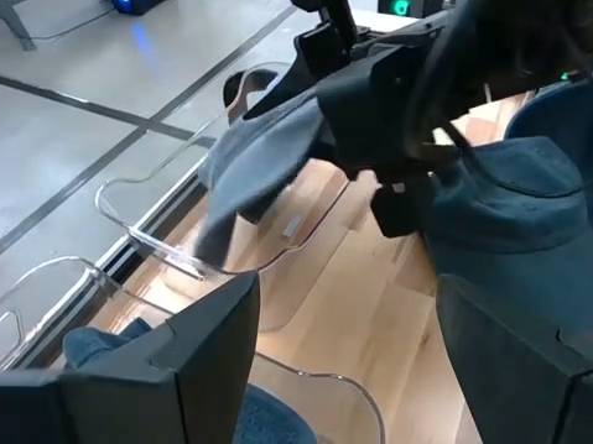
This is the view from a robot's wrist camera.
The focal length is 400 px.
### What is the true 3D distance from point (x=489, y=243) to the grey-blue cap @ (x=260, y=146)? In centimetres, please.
21.6 cm

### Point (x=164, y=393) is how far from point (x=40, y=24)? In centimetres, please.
395.6 cm

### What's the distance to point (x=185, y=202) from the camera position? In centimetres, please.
46.2 cm

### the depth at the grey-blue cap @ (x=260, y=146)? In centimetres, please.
24.5 cm

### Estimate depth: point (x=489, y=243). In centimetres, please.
33.2 cm

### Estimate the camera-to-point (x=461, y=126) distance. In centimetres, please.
51.4 cm

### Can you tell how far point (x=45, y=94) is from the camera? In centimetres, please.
249.5 cm

